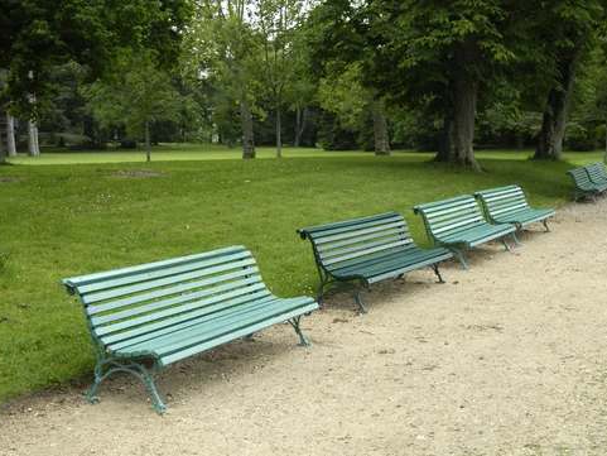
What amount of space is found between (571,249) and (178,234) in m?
6.25

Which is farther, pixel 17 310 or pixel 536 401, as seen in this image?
pixel 17 310

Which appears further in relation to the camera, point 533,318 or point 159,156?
point 159,156

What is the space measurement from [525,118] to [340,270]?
32203 mm

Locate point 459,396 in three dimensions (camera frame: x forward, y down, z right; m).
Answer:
(5.33, 1.21, 1.13)

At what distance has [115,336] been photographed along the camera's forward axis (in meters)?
5.40

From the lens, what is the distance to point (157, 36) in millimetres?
22077

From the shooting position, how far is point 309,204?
597 inches

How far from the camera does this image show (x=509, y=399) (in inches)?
205

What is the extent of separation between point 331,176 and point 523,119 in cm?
2114

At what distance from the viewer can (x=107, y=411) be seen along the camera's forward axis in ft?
17.1

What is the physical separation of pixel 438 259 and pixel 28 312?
15.8 feet

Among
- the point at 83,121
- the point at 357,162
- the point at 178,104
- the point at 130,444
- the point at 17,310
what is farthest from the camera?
the point at 83,121

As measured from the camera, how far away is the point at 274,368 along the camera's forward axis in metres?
6.12

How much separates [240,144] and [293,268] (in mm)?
69653

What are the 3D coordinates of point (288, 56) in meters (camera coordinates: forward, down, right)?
(34.45, -7.94, -0.70)

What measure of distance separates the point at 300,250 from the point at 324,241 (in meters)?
2.83

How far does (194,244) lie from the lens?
11.0 meters

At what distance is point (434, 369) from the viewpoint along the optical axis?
5.95m

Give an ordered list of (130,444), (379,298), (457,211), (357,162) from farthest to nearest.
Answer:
(357,162) → (457,211) → (379,298) → (130,444)

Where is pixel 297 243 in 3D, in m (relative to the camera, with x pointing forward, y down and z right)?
(11.49, 0.23, -0.10)

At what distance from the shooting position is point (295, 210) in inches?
564
